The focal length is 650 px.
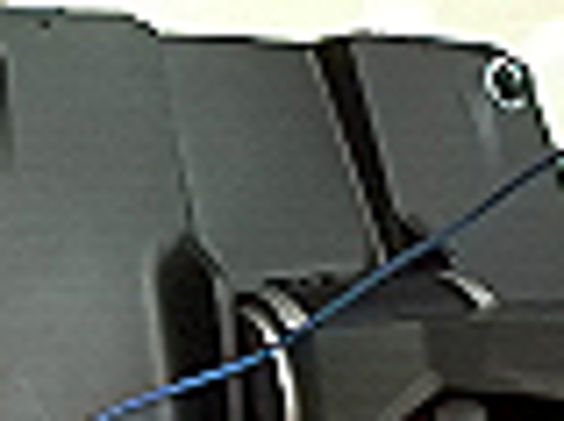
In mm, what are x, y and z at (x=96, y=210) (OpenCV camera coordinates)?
(-133, 0, 451)

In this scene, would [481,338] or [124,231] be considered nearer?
[481,338]

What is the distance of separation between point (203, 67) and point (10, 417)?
1.104 ft

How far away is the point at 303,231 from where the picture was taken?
56.6 centimetres

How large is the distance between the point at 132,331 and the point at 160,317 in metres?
0.02

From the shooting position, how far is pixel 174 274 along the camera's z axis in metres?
0.45

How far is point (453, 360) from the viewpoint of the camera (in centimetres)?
31.3

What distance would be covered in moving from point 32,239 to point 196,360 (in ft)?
0.46

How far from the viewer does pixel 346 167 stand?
0.61 m

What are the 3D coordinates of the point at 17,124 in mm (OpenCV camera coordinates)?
(-190, -62, 448)

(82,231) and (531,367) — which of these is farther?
(82,231)

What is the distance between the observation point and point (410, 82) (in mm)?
645

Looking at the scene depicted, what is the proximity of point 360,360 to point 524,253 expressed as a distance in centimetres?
33.8

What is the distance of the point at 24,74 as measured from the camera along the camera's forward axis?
1.504ft

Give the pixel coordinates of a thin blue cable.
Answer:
(374, 281)

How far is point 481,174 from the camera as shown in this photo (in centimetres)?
64.4

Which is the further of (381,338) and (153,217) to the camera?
(153,217)

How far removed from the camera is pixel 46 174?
1.464 feet
